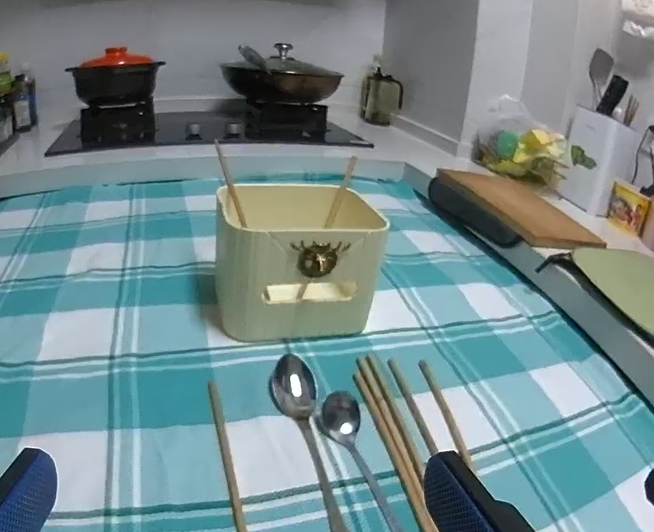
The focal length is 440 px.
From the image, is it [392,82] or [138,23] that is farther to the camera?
[392,82]

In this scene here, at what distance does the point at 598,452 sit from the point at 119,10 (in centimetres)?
146.0

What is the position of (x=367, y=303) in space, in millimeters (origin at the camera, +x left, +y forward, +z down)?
(-42, 464, 39)

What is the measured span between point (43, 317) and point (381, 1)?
143.5 centimetres

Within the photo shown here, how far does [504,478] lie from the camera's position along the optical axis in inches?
12.96

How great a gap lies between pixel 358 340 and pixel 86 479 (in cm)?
30.4

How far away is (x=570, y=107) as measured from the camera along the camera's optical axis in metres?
0.968

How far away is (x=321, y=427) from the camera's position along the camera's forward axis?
35.4 cm

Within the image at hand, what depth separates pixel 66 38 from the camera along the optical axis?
1025 millimetres

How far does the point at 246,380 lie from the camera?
0.387 m

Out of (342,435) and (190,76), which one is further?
(190,76)

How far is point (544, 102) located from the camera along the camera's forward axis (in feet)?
3.402

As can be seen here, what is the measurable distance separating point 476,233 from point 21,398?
729 millimetres

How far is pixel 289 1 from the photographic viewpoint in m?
1.231

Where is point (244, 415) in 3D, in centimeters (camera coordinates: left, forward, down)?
(6.7, 34.8, 12.5)

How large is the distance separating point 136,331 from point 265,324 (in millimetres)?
135

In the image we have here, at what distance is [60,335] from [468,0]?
3.876 feet

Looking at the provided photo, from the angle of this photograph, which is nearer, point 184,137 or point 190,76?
point 184,137

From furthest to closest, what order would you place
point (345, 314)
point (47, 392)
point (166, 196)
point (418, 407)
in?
1. point (166, 196)
2. point (345, 314)
3. point (418, 407)
4. point (47, 392)

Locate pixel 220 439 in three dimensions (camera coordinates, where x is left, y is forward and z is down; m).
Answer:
(0.081, 0.321, 0.136)

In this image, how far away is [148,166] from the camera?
0.782m

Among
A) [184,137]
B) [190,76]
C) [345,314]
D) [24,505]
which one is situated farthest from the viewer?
[190,76]

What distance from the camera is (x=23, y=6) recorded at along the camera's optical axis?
2.995 ft
